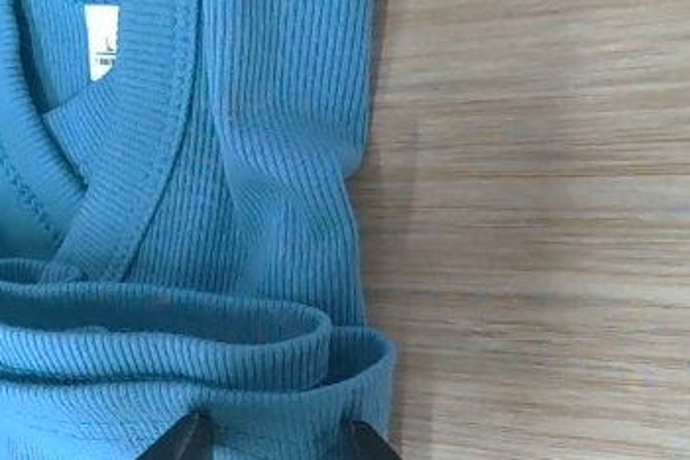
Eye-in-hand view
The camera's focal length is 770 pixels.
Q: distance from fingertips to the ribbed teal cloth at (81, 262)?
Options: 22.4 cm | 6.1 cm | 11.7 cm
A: 6.1 cm
